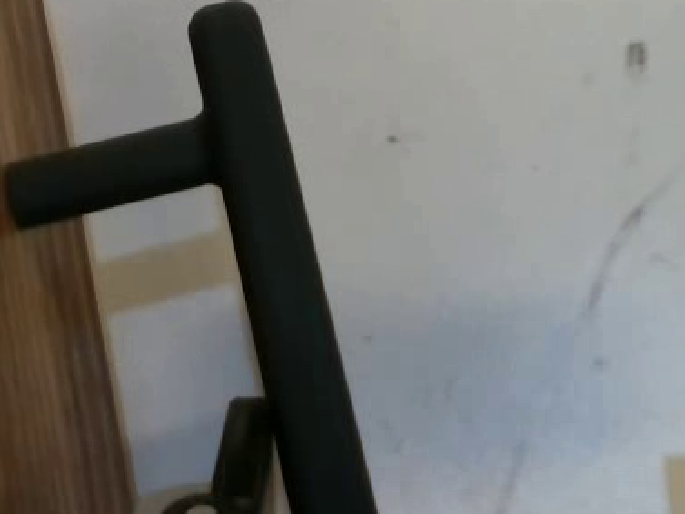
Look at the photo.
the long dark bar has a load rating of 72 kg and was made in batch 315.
Input: Tell me which of the handle at 278,324 and the point at 115,33 is more distant from the lens.
Output: the point at 115,33
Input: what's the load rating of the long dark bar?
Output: the load rating is 72 kg.
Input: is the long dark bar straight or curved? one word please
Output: straight
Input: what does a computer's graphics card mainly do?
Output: it handles the work of drawing images and video for the screen.
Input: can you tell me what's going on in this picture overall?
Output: a long black bar with a shorter piece sticking out of its side lies across a pale, scuffed surface. there's a strip of brown wood grain along the left edge and some tan strips on the pale area. another small dark object pokes in near the bottom.
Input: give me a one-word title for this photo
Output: handle
Input: Depth estimate for the point at 289,320, please.
Output: 179 mm
Input: Camera-to-point at 435,157 range?
Output: 272 mm
Input: depth from camera for the point at 651,462
Output: 248 mm
